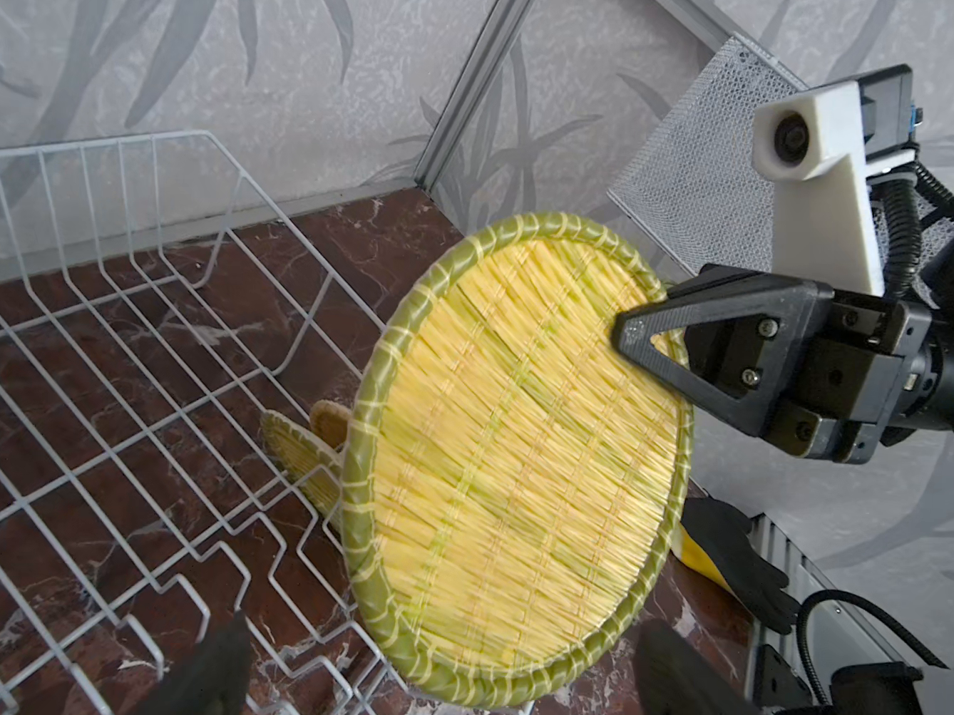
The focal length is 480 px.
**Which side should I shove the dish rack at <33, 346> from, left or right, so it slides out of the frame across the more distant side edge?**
left

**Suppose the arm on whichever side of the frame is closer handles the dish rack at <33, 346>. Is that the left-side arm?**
yes

